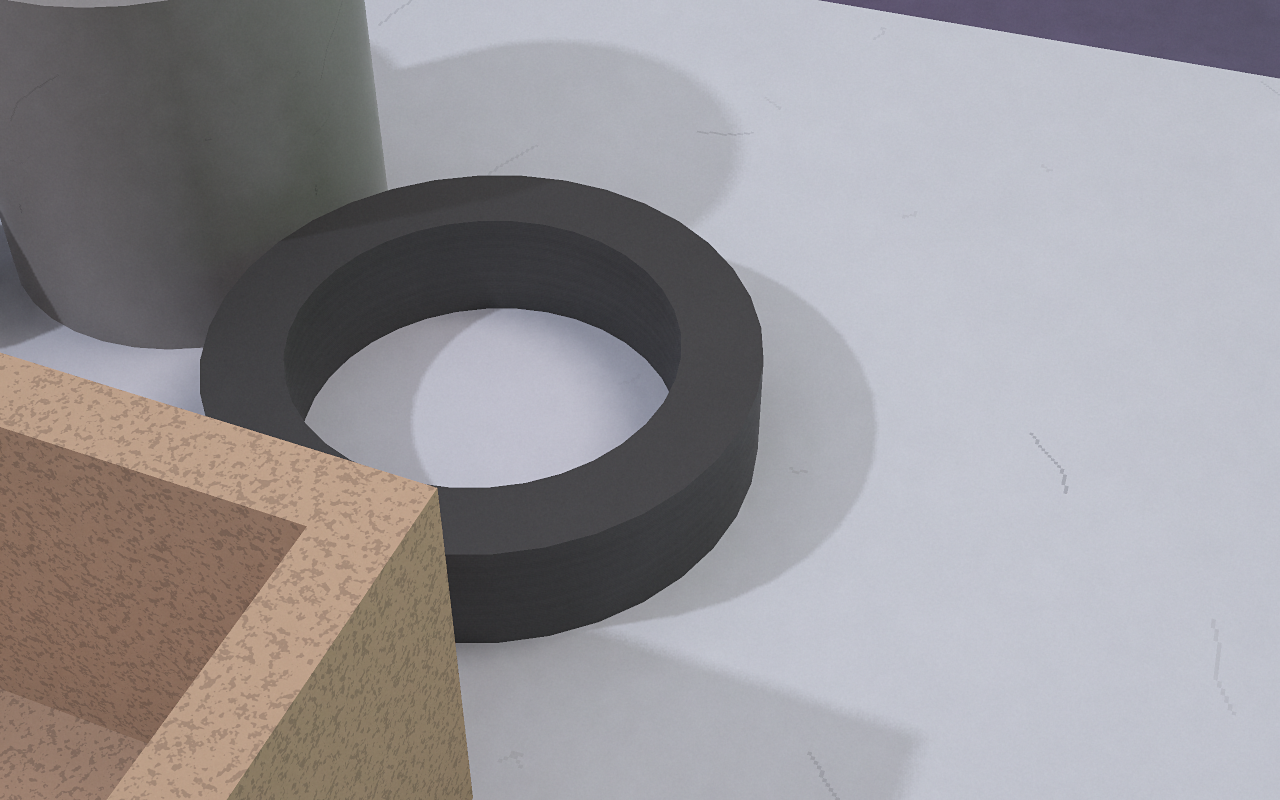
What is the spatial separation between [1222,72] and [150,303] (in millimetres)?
270

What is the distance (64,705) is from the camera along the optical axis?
0.300 meters

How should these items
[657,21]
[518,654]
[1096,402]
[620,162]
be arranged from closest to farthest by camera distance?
[518,654]
[1096,402]
[620,162]
[657,21]

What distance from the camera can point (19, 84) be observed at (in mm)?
331

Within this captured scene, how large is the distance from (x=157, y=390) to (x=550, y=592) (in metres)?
0.106

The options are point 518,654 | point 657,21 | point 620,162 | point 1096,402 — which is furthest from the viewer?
point 657,21

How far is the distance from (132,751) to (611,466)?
0.311 feet

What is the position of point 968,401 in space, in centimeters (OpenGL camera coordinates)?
(6.7, 0.0, -36.2)

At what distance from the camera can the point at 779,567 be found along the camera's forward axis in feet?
1.081

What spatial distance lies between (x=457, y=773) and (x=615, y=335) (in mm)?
121

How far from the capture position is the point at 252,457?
24.5 centimetres

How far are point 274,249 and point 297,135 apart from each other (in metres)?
0.024

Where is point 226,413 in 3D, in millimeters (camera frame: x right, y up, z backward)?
(-76, -2, -325)

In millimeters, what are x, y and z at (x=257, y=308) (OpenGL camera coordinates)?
(-75, 18, -346)

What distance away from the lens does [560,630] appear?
31.8 centimetres

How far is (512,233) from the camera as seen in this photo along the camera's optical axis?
1.207 ft

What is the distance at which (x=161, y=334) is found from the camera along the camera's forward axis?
37.0cm

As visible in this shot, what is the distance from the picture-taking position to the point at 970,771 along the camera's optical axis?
0.297 metres

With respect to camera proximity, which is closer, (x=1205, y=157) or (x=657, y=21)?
(x=1205, y=157)

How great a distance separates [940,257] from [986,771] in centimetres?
13.6

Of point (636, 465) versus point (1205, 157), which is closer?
point (636, 465)

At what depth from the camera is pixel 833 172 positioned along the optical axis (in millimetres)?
418

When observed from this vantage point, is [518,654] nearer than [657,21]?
Yes
